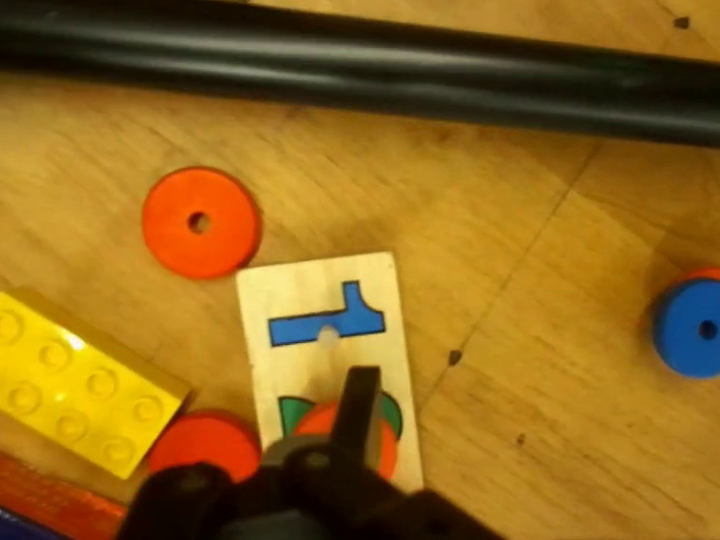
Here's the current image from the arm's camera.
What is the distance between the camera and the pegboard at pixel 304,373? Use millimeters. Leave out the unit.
233
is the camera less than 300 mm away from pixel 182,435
yep
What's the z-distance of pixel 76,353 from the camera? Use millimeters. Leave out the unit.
222
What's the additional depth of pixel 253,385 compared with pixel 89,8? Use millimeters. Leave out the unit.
38
